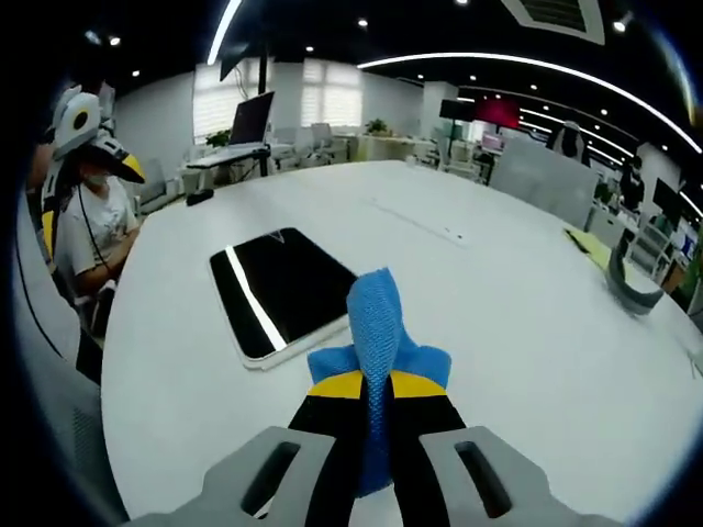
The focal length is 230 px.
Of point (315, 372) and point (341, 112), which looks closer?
point (315, 372)

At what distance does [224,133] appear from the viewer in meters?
2.07

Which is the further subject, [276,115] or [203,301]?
[276,115]

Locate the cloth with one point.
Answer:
(379, 318)

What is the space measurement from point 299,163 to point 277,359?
181.35 inches

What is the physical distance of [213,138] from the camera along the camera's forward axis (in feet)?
6.46

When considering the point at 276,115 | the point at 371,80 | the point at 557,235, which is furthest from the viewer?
the point at 371,80

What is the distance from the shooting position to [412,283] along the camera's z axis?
28.6 centimetres

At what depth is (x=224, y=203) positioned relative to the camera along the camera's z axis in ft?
1.74

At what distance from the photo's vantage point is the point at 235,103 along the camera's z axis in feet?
10.10

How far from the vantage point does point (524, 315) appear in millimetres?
240

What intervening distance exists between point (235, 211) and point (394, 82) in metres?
6.51

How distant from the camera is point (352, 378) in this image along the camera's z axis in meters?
0.10

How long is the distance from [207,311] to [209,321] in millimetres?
18

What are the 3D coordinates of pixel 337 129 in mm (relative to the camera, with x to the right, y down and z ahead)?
(-655, -3203, 4584)

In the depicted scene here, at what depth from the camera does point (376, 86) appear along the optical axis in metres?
4.50

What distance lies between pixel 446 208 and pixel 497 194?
371 mm

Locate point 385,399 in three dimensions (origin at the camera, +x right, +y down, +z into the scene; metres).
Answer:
(0.008, 0.056, 0.089)
